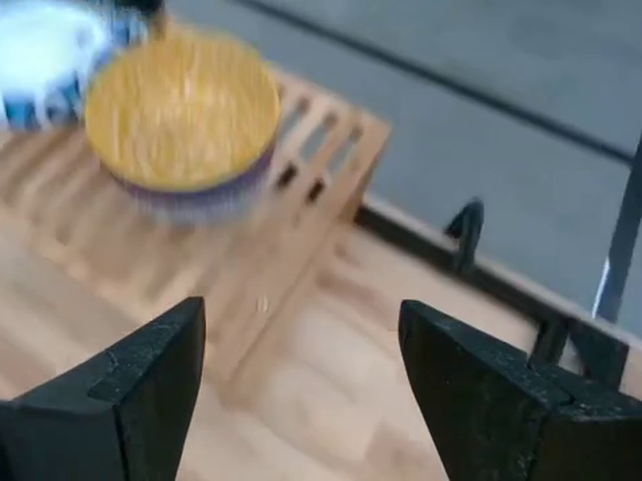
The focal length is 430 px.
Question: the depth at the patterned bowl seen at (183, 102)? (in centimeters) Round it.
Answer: about 28 centimeters

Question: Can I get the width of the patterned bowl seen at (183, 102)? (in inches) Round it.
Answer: about 4 inches

